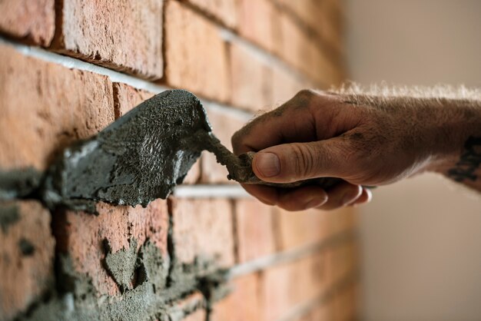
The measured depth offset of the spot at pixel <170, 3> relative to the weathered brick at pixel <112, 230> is 123 mm.
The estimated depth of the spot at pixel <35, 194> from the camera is 598 mm.
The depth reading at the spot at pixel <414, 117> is 790 mm.
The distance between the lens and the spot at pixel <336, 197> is 836 mm.
